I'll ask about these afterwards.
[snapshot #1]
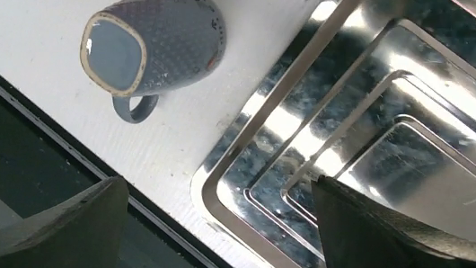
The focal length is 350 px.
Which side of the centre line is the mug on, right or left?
Left.

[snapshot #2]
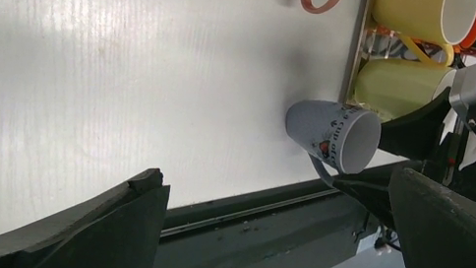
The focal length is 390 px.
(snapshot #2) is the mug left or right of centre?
Right.

